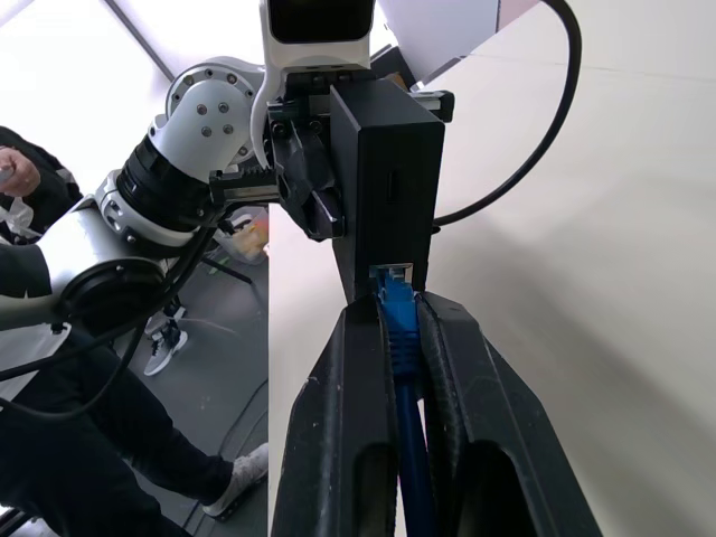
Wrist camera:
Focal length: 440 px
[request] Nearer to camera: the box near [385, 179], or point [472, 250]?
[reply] The box near [385, 179].
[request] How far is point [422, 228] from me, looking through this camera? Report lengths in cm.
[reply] Approx. 11 centimetres.
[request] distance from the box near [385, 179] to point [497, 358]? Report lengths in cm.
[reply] Approx. 5 centimetres.
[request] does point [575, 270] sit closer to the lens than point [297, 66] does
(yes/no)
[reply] No.
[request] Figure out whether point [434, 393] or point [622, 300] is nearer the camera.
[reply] Point [434, 393].
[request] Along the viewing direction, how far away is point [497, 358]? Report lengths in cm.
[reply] Approx. 7 centimetres.
